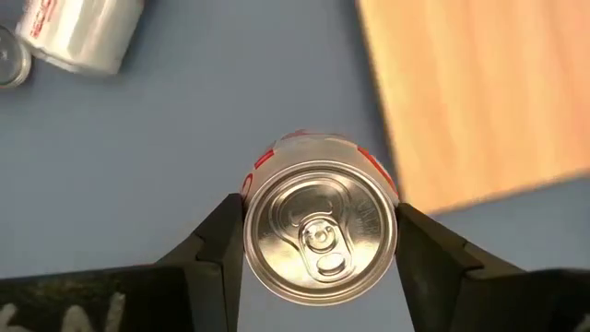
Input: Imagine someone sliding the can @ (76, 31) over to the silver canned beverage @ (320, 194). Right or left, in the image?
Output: right
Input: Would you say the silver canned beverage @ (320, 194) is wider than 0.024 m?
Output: yes
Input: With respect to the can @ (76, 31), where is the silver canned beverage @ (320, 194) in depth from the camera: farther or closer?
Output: closer
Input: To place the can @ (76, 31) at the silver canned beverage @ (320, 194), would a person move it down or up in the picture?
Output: down
